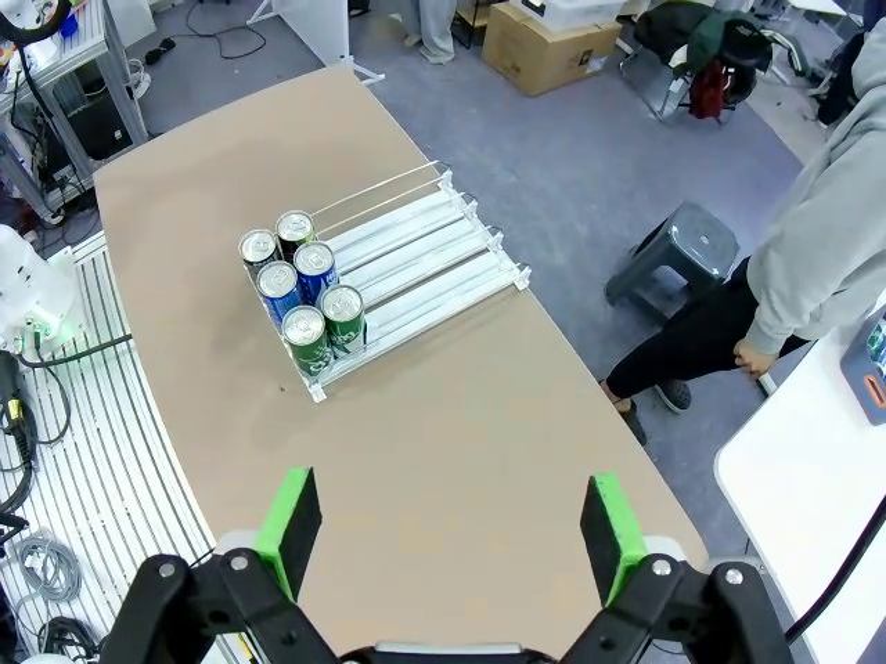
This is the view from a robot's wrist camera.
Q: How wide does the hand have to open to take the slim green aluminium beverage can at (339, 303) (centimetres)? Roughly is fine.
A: Approx. 5 centimeters
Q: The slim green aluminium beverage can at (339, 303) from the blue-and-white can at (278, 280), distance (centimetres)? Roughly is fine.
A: Approx. 9 centimeters
